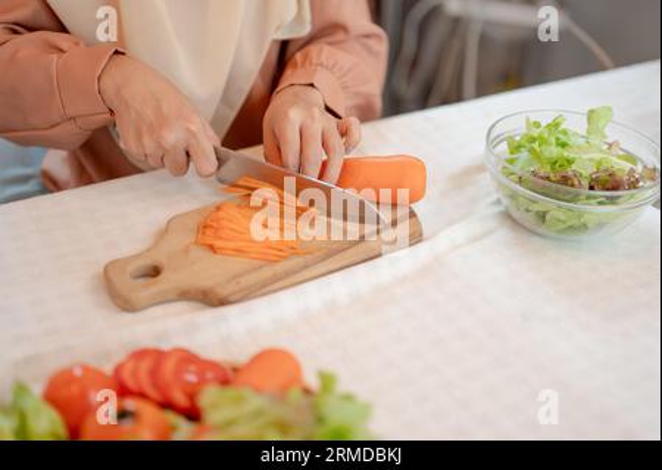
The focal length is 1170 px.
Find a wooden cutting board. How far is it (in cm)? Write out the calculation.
Pixel: (228, 271)
Edges: (108, 280), (420, 239)
Size in the image = √((420 - 108)² + (280 - 239)²) = 315 px
True size ≈ 30.9 cm
Distance = focal length · true size / size in the image = 1170 · 30.9 / 315 = 114.8 cm
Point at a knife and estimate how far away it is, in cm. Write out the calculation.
Pixel: (278, 176)
Edges: (216, 156), (387, 223)
Size in the image = √((387 - 216)² + (223 - 156)²) = 184 px
True size ≈ 19.2 cm
Distance = focal length · true size / size in the image = 1170 · 19.2 / 184 = 122.1 cm
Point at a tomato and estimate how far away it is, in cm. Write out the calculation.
Pixel: (130, 423)
Edges: (81, 429), (166, 419)
Size in the image = √((166 - 81)² + (429 - 419)²) = 86 px
True size ≈ 7.0 cm
Distance = focal length · true size / size in the image = 1170 · 7.0 / 86 = 95.2 cm
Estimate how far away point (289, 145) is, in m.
1.264
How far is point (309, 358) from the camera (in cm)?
107.9
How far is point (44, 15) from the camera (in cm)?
138.1
